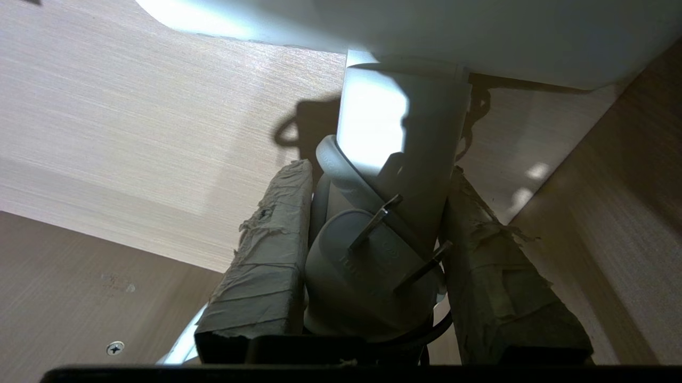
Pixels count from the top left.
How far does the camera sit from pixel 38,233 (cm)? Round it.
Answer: about 23 cm
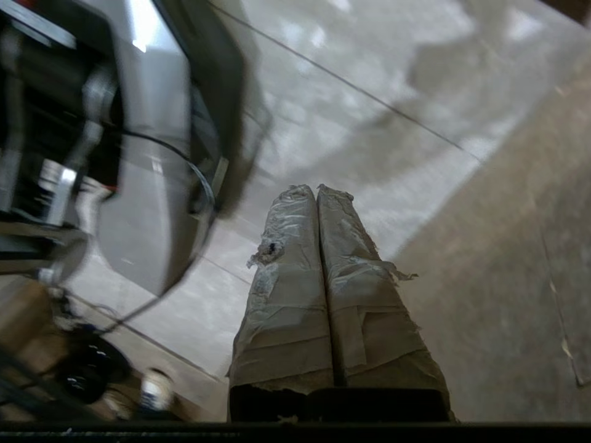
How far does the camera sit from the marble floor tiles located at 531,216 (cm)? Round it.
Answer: about 43 cm
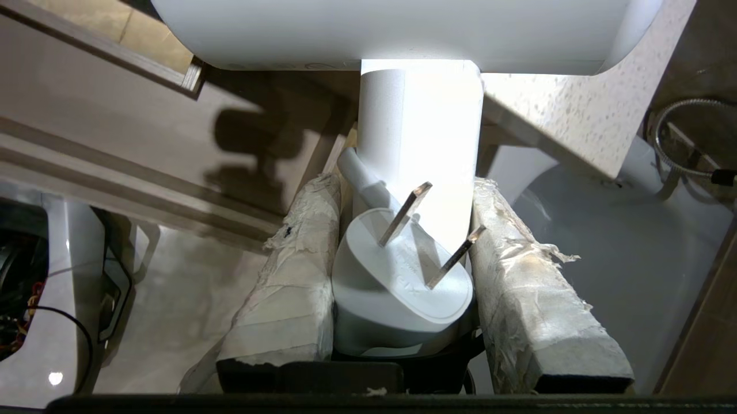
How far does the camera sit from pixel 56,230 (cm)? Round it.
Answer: about 66 cm
